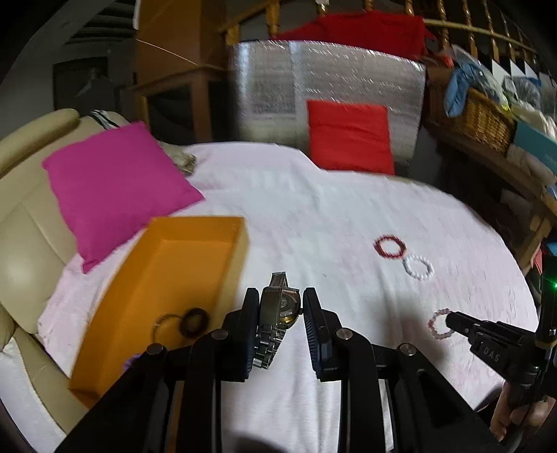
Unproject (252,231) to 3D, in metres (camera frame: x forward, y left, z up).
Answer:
(0.439, 0.053, 0.017)

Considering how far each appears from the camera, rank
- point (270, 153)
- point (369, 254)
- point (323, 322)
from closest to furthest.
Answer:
1. point (323, 322)
2. point (369, 254)
3. point (270, 153)

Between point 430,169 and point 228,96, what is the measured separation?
1214 millimetres

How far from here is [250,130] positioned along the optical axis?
103.9 cm

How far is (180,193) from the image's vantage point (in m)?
0.530

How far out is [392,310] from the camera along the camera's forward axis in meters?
0.283

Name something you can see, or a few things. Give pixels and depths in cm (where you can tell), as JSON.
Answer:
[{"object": "white bead bracelet", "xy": [418, 267]}, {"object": "dark ring", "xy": [194, 321]}, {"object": "thin wire hoop", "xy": [166, 322]}, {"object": "pale pink cloth", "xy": [313, 209], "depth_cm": 51.0}, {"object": "pale pink bead bracelet", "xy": [439, 324]}, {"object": "dark red bead bracelet", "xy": [390, 247]}]

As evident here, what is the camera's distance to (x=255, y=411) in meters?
0.190

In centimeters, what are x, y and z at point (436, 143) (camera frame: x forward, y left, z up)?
(87.5, -90.2, 54.7)

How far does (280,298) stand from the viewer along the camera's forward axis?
110 mm

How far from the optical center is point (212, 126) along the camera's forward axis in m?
0.883

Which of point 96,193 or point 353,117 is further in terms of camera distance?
point 353,117

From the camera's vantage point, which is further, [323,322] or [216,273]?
[216,273]

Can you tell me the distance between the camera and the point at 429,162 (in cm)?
96.2

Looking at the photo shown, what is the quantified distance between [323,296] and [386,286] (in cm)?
11.1

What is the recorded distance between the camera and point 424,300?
28.8cm

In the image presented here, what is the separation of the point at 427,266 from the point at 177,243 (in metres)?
0.506

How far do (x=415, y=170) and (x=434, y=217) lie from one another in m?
0.713
